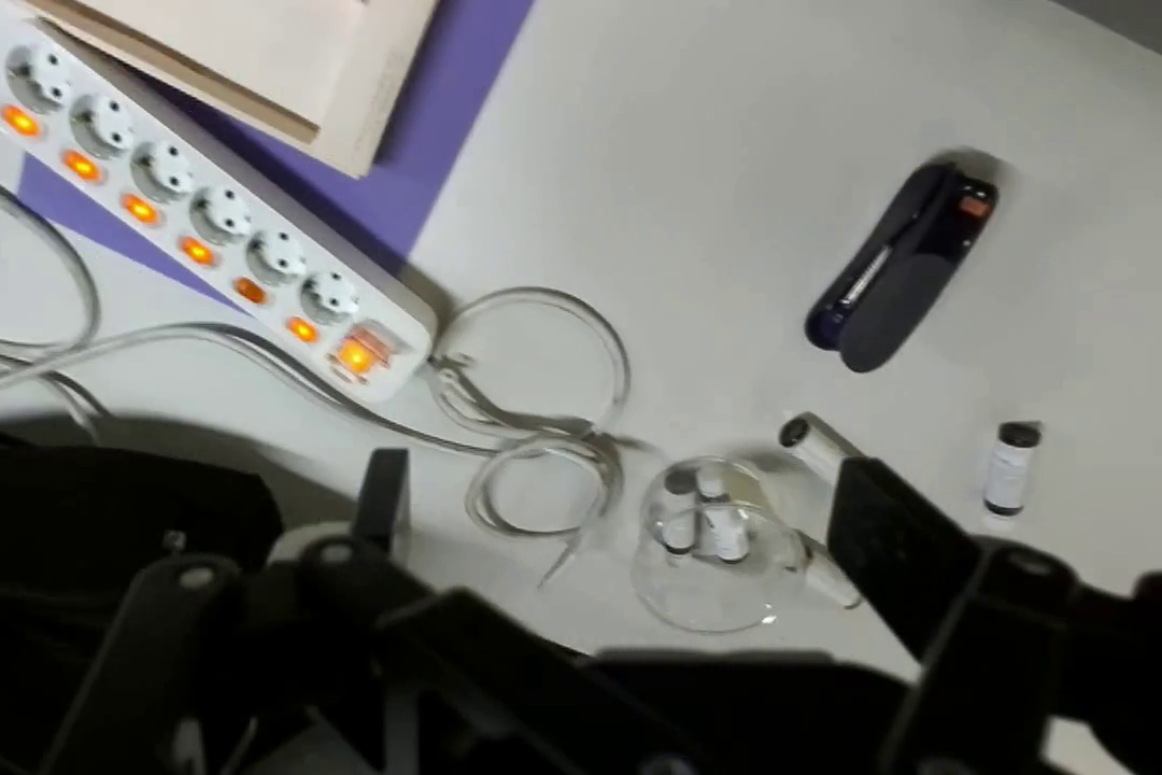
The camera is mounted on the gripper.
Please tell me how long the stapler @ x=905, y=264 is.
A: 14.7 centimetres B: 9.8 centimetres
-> A
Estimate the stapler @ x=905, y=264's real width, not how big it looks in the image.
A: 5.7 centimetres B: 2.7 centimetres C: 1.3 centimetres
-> A
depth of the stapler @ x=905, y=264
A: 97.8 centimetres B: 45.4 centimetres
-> B
